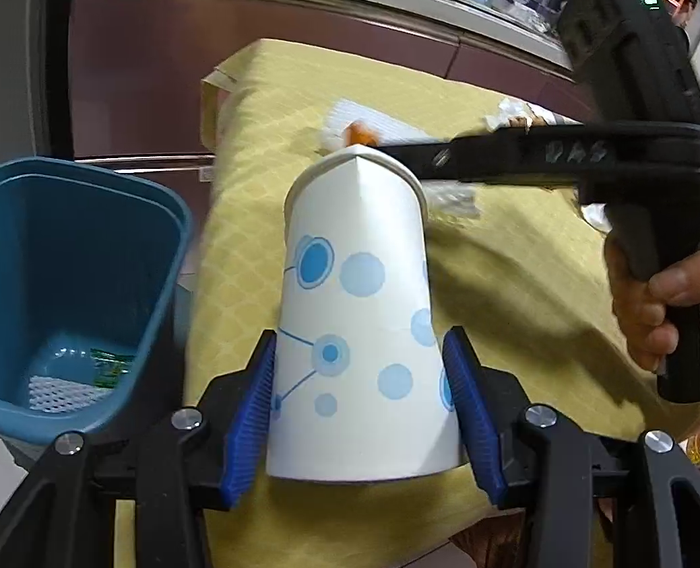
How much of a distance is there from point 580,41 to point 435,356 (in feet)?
0.545

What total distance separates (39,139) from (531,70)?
103.7 cm

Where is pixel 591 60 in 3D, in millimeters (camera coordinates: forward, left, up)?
(149, -113, 101)

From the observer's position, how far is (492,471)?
0.234 feet

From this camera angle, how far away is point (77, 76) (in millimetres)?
482

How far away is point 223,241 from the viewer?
0.600 ft

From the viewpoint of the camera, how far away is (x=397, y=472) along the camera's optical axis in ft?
0.272

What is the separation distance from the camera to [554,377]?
18.5cm

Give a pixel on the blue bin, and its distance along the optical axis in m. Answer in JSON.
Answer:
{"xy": [21, 283], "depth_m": 0.284}

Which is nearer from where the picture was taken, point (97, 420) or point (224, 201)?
point (97, 420)

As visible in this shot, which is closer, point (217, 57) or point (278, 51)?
point (278, 51)

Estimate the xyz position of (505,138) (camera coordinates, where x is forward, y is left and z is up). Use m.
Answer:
(0.132, -0.055, 0.050)

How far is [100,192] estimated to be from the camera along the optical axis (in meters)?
0.265

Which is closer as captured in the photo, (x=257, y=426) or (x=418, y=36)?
(x=257, y=426)

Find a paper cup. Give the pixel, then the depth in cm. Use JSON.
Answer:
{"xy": [358, 310], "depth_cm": 10.3}

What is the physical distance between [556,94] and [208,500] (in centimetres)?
118.4

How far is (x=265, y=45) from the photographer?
0.384m

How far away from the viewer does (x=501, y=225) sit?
0.266 m

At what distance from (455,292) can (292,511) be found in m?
0.131
